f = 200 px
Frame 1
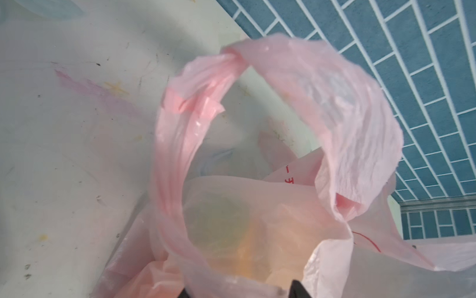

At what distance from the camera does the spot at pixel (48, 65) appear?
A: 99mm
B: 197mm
B
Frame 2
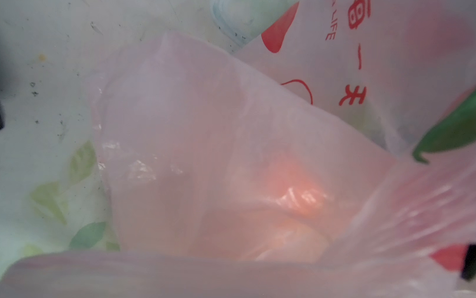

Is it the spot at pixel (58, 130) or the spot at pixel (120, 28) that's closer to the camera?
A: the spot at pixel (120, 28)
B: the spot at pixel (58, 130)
B
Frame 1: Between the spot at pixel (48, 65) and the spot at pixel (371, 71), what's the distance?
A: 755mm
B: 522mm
B
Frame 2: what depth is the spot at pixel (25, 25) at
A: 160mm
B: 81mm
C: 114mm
A
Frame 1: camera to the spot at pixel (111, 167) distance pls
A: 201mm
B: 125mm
A
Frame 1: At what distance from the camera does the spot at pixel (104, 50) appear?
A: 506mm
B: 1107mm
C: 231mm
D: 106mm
C
